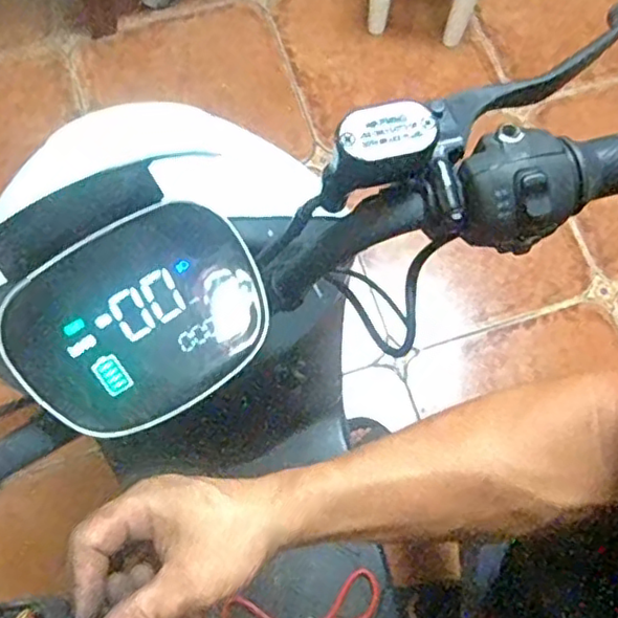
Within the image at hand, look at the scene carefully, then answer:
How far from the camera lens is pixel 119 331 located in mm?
399

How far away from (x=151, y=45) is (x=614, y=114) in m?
1.10

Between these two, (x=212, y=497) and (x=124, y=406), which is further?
(x=124, y=406)

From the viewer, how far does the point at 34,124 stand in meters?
1.49

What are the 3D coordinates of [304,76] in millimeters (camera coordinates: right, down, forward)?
(-10, -527, 1535)

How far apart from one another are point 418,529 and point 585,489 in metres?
0.09

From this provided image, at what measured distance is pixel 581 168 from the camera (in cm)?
35.0

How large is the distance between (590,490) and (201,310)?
0.804ft

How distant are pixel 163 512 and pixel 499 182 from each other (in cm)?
24.6

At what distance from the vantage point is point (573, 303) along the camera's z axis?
140.0cm

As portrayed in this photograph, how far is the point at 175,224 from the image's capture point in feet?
1.29

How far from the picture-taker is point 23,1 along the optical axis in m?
1.60

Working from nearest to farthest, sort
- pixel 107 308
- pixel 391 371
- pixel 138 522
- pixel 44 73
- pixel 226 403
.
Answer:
pixel 138 522 < pixel 107 308 < pixel 226 403 < pixel 391 371 < pixel 44 73

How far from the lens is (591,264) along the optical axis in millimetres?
1428

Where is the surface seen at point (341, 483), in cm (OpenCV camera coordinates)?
(1.9, 9.9, 37.4)

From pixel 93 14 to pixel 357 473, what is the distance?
1476 millimetres

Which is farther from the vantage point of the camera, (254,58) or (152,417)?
(254,58)

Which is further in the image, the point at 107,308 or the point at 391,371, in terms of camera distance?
the point at 391,371

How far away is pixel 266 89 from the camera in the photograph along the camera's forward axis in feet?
5.03

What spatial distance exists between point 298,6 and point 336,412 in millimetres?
1033

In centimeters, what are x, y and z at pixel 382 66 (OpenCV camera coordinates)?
(17.1, -55.9, 155.4)

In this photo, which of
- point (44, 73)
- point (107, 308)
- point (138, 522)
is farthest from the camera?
point (44, 73)

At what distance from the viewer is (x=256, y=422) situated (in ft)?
3.24
